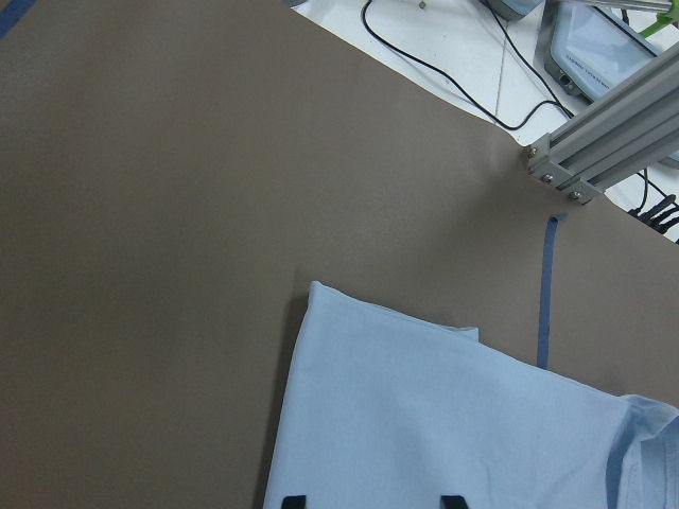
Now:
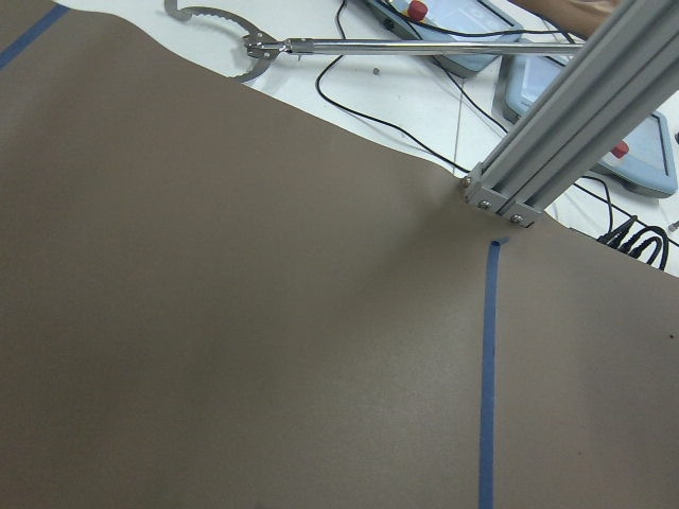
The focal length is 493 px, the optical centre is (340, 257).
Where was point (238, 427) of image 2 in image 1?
[274, 159]
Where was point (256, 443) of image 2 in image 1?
[287, 175]
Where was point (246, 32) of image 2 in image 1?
out of view
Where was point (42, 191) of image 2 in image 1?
out of view
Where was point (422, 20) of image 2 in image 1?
out of view
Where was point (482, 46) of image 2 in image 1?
out of view
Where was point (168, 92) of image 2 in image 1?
out of view
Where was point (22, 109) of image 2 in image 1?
out of view
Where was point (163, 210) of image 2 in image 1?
out of view
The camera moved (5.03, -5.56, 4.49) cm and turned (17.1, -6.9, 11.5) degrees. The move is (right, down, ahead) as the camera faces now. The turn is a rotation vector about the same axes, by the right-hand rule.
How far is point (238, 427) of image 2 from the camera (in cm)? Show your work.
In image 1: (274, 159)
Lens distortion: small
Corrected for the turn = (274, 159) rotated by (-17.1, 6.9, -11.5) degrees = (331, 316)
Parallax in y = 316 - 427 = -111 px
Pixels from centre = 316 - 257 = 59 px
Depth = (focal length · move down - pixels from centre · move ahead) / parallax = (493 · (-5.56) - 59 · 4.49) / (-111) = (-2741.08 - 264.91) / (-111) = -3005.99 / (-111) = 27.1 cm
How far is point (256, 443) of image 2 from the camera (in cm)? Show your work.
In image 1: (287, 175)
Lens distortion: small
Corrected for the turn = (287, 175) rotated by (-17.1, 6.9, -11.5) degrees = (346, 329)
Parallax in y = 329 - 443 = -114 px
Pixels from centre = 329 - 257 = 72 px
Depth = (focal length · move down - pixels from centre · move ahead) / parallax = (493 · (-5.56) - 72 · 4.49) / (-114) = (-2741.08 - 323.28) / (-114) = -3064.36 / (-114) = 26.9 cm
